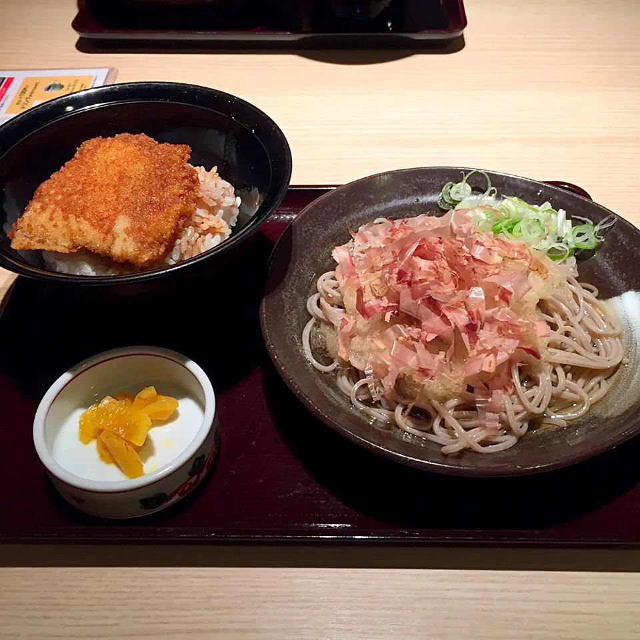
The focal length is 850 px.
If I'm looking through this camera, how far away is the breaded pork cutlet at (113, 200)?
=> The distance between the lens and the breaded pork cutlet at (113, 200) is 452 millimetres.
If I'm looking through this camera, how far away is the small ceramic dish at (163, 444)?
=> The distance between the lens and the small ceramic dish at (163, 444) is 417 millimetres.
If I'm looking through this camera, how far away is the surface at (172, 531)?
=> The distance between the lens and the surface at (172, 531) is 396 millimetres.
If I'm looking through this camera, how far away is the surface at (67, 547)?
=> The distance between the lens and the surface at (67, 547) is 404 millimetres.
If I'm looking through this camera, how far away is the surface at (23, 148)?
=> The distance between the lens and the surface at (23, 148) is 480 millimetres.
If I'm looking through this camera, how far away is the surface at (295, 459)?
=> The distance between the lens and the surface at (295, 459) is 426 millimetres.
